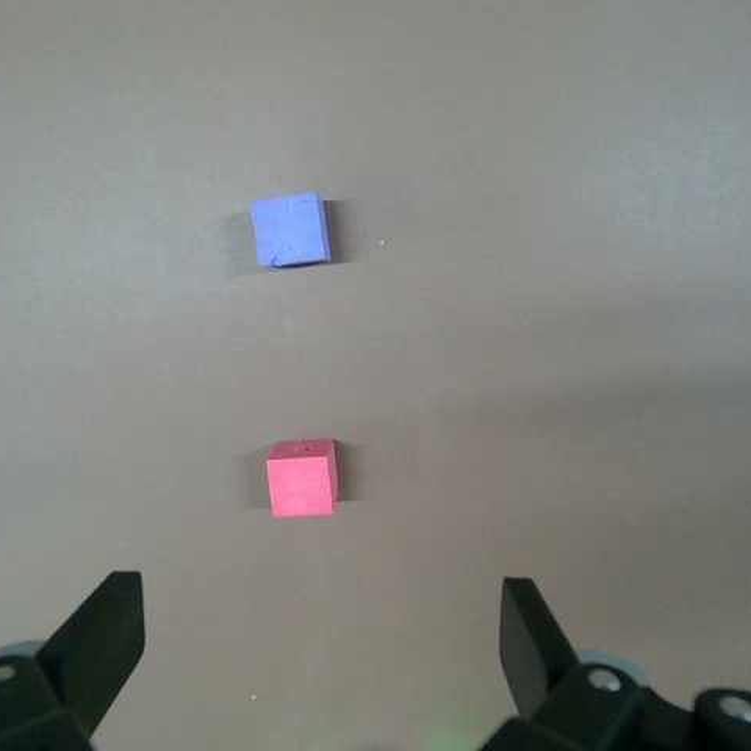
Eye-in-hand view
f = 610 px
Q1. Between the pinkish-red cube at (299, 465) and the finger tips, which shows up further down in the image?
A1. the finger tips

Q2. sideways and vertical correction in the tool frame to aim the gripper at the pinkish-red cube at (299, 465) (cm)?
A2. left by 5.0cm; down by 5.4cm

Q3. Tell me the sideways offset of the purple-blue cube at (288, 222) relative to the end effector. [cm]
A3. left by 5.6cm

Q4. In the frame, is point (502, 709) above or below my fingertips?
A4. below

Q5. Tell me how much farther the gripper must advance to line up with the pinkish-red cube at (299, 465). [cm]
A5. 41.7cm

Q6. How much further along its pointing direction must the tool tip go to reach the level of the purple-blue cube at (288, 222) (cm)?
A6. 39.5cm

